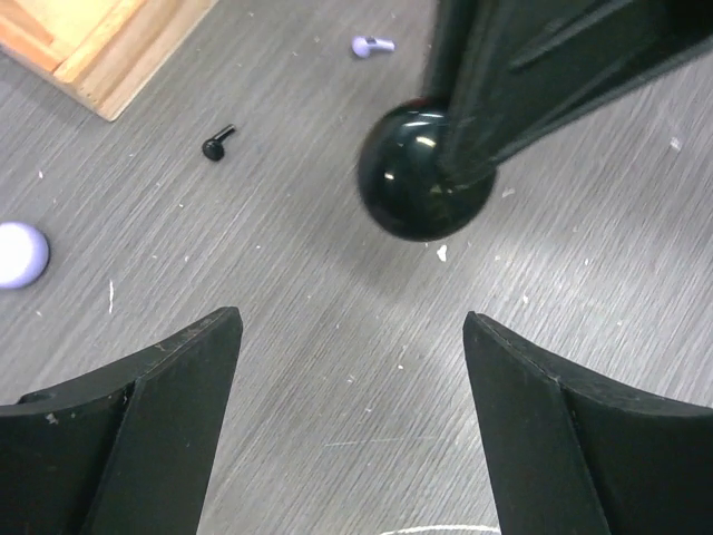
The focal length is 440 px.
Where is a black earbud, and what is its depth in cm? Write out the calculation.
Location: (217, 142)
Edges: (206, 156), (234, 128)
Span in the image = √((234 − 206)² + (156 − 128)²) = 40 px
Real span ≈ 3.1 cm
Distance from the camera = focal length × real span ÷ span in the image = 440 × 3.1 ÷ 40 = 34.1 cm
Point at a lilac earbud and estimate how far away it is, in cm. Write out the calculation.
Location: (371, 46)
Edges: (351, 47), (394, 47)
Span in the image = 394 − 351 = 43 px
Real span ≈ 3.4 cm
Distance from the camera = focal length × real span ÷ span in the image = 440 × 3.4 ÷ 43 = 34.8 cm
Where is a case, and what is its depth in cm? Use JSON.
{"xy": [422, 173], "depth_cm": 13.6}
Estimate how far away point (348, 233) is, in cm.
31.1
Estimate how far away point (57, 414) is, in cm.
5.9
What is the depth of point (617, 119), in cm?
31.5
